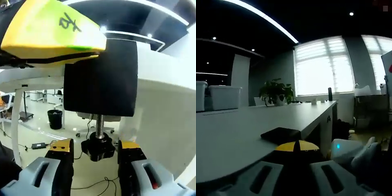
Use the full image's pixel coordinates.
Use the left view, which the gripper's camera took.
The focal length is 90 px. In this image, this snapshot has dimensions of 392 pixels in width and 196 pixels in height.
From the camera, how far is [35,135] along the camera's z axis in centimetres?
92.5

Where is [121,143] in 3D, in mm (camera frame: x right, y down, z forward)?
(28, 52, 87)

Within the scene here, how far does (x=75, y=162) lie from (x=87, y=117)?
0.500 m

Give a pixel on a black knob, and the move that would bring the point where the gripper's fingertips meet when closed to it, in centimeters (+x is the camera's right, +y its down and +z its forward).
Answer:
[98, 148], offset (-1.0, -0.2, -4.8)

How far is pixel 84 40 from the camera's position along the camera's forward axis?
37 mm

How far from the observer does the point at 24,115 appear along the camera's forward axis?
1.338 m

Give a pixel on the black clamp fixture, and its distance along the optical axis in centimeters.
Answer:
[100,75], 5.3 centimeters

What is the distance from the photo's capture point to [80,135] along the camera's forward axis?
116.8 cm

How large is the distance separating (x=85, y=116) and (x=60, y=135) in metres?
0.582

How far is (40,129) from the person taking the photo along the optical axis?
1136 millimetres

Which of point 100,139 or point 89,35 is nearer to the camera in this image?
point 89,35

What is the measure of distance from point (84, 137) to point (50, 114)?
2.113 ft

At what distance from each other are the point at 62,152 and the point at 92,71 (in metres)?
0.080

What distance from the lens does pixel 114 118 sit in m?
0.918

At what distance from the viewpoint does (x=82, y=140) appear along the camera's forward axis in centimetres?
105.4

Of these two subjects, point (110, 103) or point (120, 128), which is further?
point (120, 128)

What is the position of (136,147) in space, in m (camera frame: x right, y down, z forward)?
(0.042, 0.053, 0.075)

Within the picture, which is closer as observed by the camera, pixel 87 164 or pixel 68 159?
pixel 68 159

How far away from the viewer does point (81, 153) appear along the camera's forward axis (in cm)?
79.2
